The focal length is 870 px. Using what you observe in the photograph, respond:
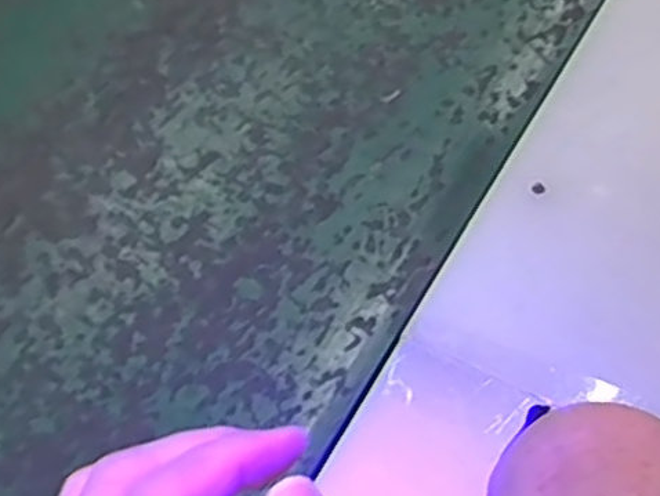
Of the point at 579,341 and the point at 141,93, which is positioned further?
the point at 141,93

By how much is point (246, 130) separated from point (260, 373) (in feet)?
0.716

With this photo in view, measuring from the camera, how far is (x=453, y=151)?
2.159 ft

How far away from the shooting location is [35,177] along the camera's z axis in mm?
702

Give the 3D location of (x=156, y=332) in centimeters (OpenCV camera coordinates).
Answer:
(-11.8, 5.9, 61.6)

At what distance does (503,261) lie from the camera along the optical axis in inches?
21.81

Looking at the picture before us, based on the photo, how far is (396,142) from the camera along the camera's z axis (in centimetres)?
67.5

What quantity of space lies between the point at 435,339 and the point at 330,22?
352 millimetres

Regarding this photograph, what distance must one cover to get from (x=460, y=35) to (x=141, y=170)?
0.285m

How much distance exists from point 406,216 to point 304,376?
0.470 ft

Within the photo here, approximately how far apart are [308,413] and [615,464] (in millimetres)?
367

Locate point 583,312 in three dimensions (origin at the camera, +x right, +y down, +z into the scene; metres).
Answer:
(0.160, 0.041, 0.532)

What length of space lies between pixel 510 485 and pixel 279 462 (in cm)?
6.1

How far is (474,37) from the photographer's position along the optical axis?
731 mm

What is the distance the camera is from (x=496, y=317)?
534mm

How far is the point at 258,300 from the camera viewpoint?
61.6cm

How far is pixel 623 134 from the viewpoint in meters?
0.588

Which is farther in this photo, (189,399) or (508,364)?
(189,399)

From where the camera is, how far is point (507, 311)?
1.757 ft

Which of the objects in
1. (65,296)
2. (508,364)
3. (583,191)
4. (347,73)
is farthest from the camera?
(347,73)

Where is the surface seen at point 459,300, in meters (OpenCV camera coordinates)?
(0.082, 0.033, 0.539)

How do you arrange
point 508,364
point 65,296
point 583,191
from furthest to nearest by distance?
point 65,296 > point 583,191 > point 508,364

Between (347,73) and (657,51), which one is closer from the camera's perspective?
(657,51)
